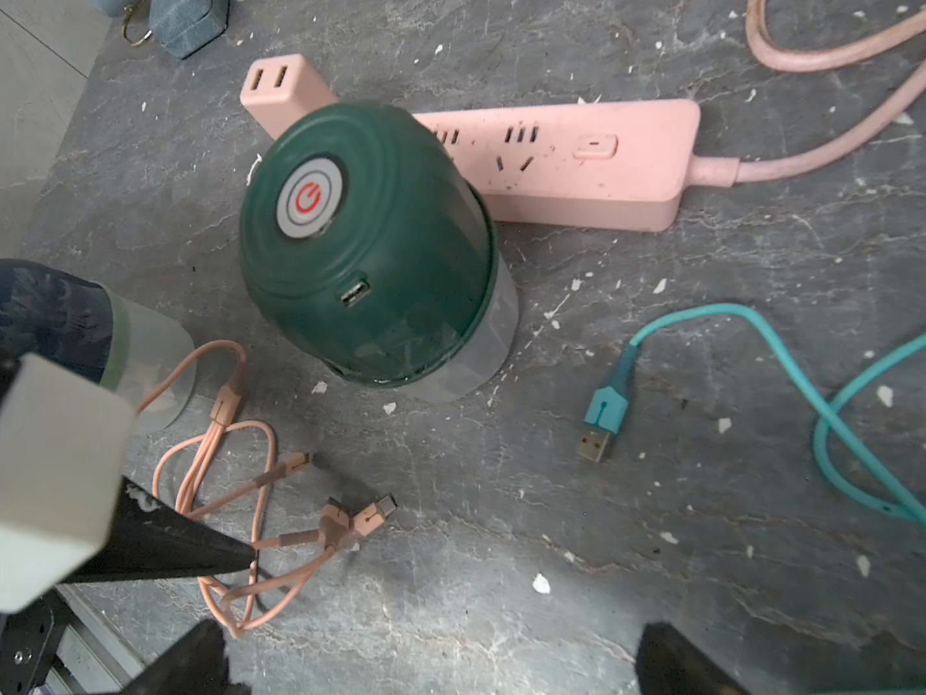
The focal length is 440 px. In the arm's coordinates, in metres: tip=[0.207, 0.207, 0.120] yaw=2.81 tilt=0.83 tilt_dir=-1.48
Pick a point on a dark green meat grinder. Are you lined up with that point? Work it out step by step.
Dark green meat grinder: at (370, 250)
Where the gripper would land if lowered vertically: (544, 583)
Error right in the image ≈ -0.021 m
Error up in the image ≈ 0.091 m
Image right, in the arm's axes = (cos(yaw), sin(yaw)) = (cos(2.81), sin(2.81)) = (-0.946, 0.326)
Image up, in the arm's axes = (-sin(yaw), cos(yaw)) = (-0.326, -0.946)
Move = error right × image right + error up × image up = -0.021 × (-0.946, 0.326) + 0.091 × (-0.326, -0.946) = (-0.010, -0.093) m
New position = tip + move = (0.207, 0.207) + (-0.010, -0.093) = (0.197, 0.114) m
Distance to move = √((-0.010)² + (-0.093)²) = 0.094 m
Lined up (within 0.02 m)? 0.094 ≥ 0.02, so no
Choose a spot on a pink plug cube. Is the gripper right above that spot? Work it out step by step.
Pink plug cube: at (279, 84)
Where the gripper would land if lowered vertically: (544, 583)
Error right in the image ≈ -0.107 m
Error up in the image ≈ 0.224 m
Image right, in the arm's axes = (cos(yaw), sin(yaw)) = (cos(2.81), sin(2.81)) = (-0.946, 0.326)
Image up, in the arm's axes = (-sin(yaw), cos(yaw)) = (-0.326, -0.946)
Move = error right × image right + error up × image up = -0.107 × (-0.946, 0.326) + 0.224 × (-0.326, -0.946) = (0.028, -0.247) m
New position = tip + move = (0.207, 0.207) + (0.028, -0.247) = (0.235, -0.040) m
Distance to move = √(0.028² + (-0.247)²) = 0.249 m
Lined up (within 0.02 m)? 0.249 ≥ 0.02, so no
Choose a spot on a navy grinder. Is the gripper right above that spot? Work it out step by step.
Navy grinder: at (34, 319)
Where the gripper would land if lowered vertically: (544, 583)
Error right in the image ≈ -0.236 m
Error up in the image ≈ 0.115 m
Image right, in the arm's axes = (cos(yaw), sin(yaw)) = (cos(2.81), sin(2.81)) = (-0.946, 0.326)
Image up, in the arm's axes = (-sin(yaw), cos(yaw)) = (-0.326, -0.946)
Move = error right × image right + error up × image up = -0.236 × (-0.946, 0.326) + 0.115 × (-0.326, -0.946) = (0.186, -0.186) m
New position = tip + move = (0.207, 0.207) + (0.186, -0.186) = (0.393, 0.021) m
Distance to move = √(0.186² + (-0.186)²) = 0.263 m
Lined up (within 0.02 m)? 0.263 ≥ 0.02, so no
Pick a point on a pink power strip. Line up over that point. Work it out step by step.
Pink power strip: at (568, 163)
Where the gripper would land if lowered vertically: (544, 583)
Error right in the image ≈ 0.027 m
Error up in the image ≈ 0.167 m
Image right, in the arm's axes = (cos(yaw), sin(yaw)) = (cos(2.81), sin(2.81)) = (-0.946, 0.326)
Image up, in the arm's axes = (-sin(yaw), cos(yaw)) = (-0.326, -0.946)
Move = error right × image right + error up × image up = 0.027 × (-0.946, 0.326) + 0.167 × (-0.326, -0.946) = (-0.080, -0.149) m
New position = tip + move = (0.207, 0.207) + (-0.080, -0.149) = (0.127, 0.058) m
Distance to move = √((-0.080)² + (-0.149)²) = 0.169 m
Lined up to begin with (within 0.02 m)? 0.169 ≥ 0.02, so no
